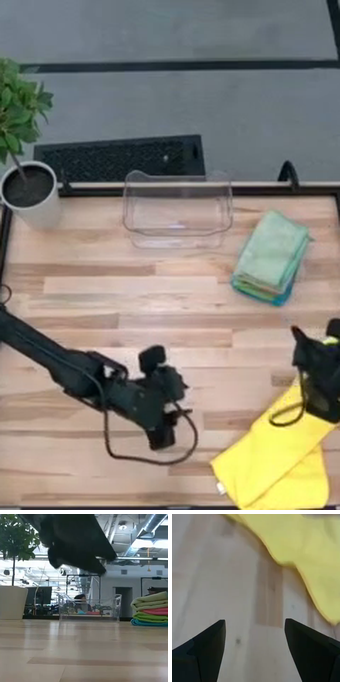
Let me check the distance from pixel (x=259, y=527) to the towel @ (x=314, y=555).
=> 11.0 cm
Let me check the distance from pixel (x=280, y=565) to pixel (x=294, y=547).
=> 4.8 cm
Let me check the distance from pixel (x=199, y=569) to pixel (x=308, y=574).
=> 16.5 cm
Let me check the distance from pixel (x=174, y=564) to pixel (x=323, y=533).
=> 28.0 cm
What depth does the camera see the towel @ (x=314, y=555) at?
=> 27.4 cm
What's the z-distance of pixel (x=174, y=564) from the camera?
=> 22.2 cm
